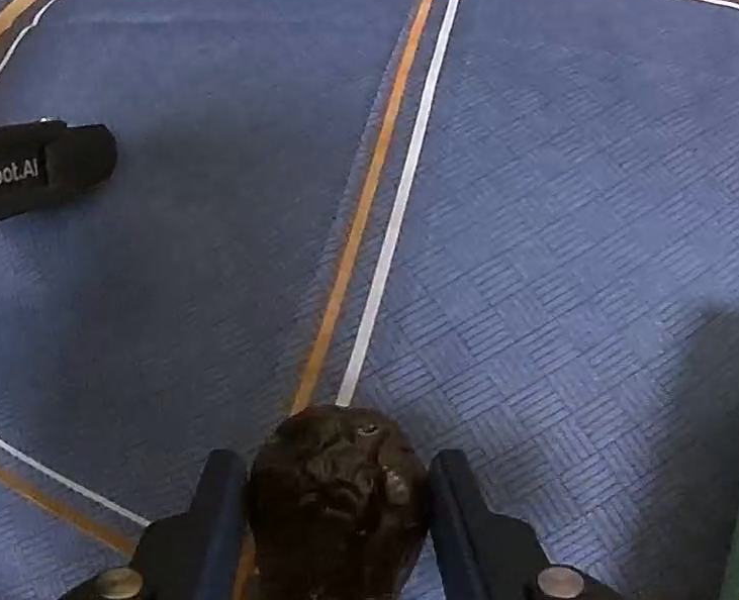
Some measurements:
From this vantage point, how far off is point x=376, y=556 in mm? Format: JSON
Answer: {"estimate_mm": 105}
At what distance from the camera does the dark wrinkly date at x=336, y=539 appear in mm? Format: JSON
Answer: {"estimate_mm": 104}
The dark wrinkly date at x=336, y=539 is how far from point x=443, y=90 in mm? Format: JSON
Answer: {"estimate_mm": 137}
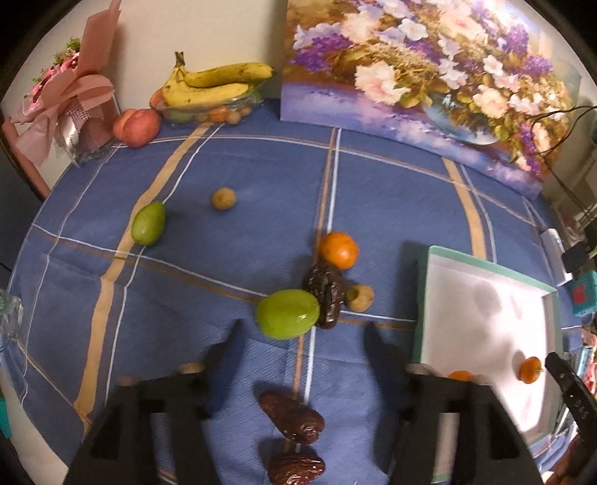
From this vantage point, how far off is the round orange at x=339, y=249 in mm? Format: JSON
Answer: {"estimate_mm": 199}
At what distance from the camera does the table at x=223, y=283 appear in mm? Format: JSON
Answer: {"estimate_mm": 206}
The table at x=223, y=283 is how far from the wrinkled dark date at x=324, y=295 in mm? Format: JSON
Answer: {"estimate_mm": 96}
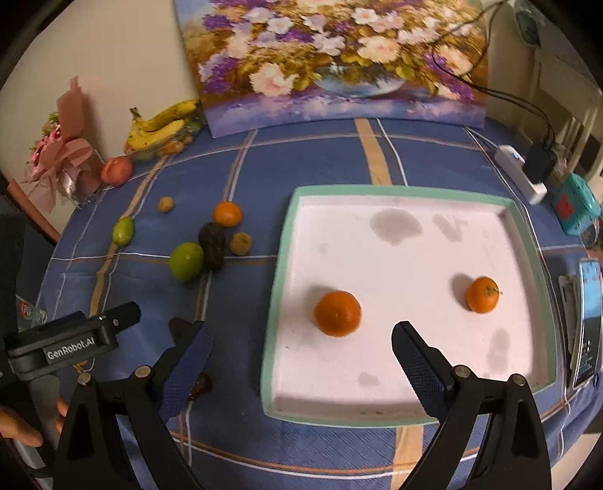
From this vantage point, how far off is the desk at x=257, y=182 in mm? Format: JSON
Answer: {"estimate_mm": 311}
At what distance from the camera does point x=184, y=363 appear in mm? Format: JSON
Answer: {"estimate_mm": 74}
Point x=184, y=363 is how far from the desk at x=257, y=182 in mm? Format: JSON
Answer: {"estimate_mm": 279}
